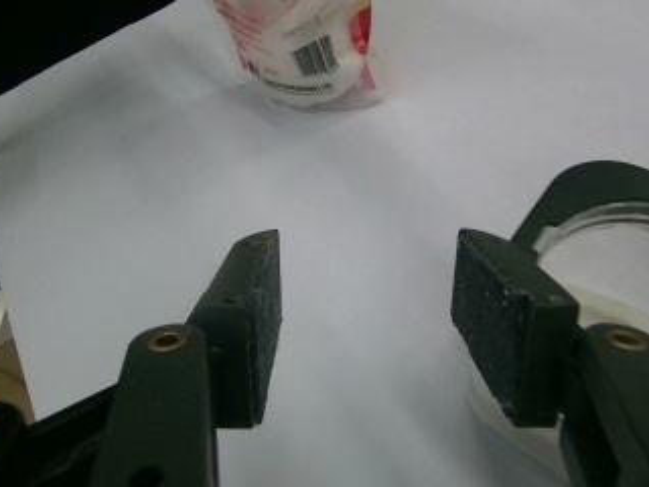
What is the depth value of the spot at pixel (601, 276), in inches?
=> 7.6 inches
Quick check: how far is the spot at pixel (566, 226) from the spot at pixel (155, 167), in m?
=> 0.269 meters
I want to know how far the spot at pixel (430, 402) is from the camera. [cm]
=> 18.1 centimeters
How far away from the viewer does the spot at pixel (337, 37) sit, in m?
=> 0.249 meters
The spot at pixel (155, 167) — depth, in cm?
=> 31.0 centimeters
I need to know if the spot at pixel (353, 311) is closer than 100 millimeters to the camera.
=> No
